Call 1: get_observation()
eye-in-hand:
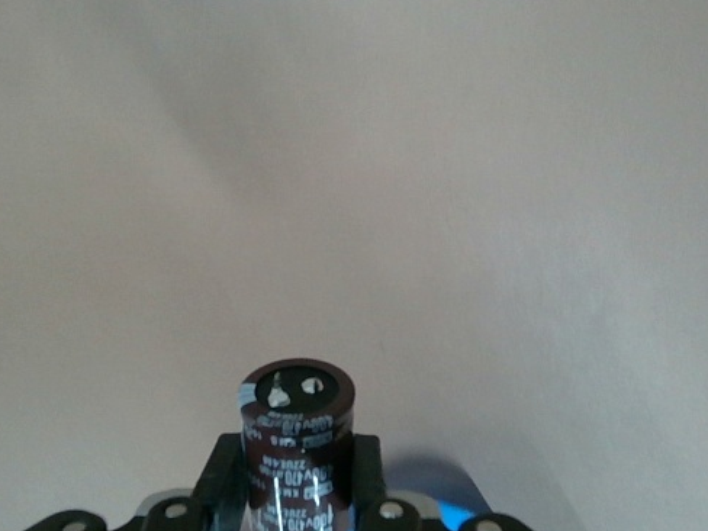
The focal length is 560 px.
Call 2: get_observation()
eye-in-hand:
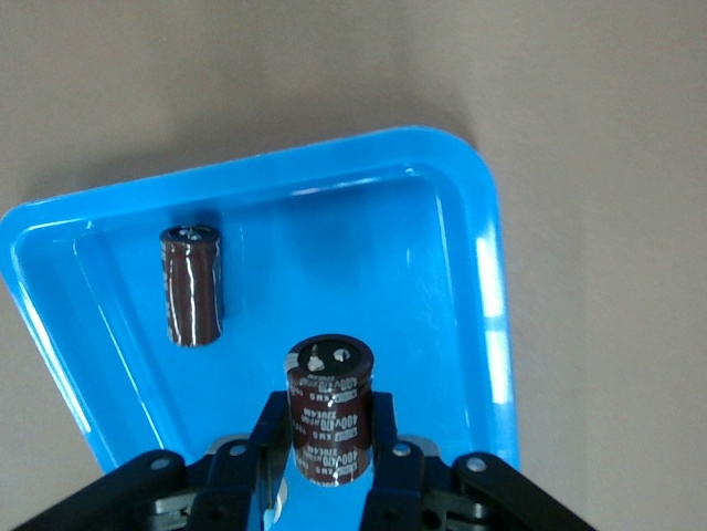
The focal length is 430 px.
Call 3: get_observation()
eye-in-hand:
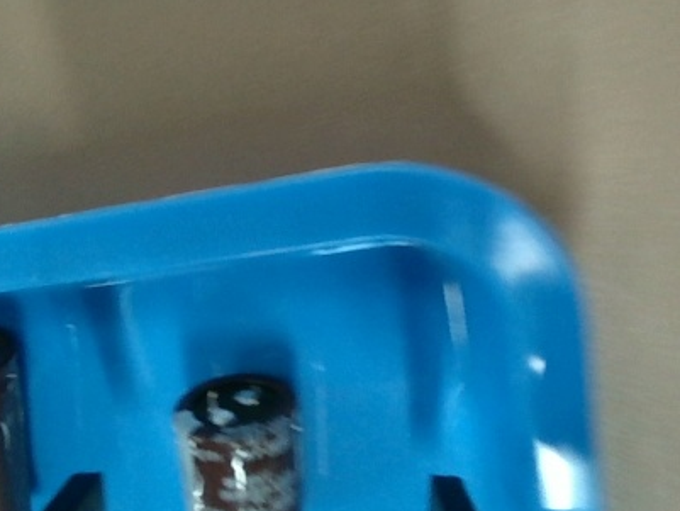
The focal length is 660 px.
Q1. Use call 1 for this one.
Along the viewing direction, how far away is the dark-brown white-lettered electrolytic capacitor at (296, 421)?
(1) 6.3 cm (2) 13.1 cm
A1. (2)

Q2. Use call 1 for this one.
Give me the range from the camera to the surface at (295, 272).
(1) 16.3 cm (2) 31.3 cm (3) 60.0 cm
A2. (2)

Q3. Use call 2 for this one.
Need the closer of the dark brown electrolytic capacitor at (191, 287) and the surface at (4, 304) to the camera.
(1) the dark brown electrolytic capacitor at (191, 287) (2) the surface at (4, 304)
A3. (1)

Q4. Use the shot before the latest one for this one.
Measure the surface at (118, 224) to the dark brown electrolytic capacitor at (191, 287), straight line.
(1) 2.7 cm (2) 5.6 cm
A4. (2)

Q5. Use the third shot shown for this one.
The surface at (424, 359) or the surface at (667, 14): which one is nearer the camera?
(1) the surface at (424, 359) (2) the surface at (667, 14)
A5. (2)

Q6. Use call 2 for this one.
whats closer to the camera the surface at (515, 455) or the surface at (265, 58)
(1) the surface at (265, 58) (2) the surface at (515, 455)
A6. (1)

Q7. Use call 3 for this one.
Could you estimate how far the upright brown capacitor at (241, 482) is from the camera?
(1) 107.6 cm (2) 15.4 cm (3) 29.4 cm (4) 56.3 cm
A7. (2)

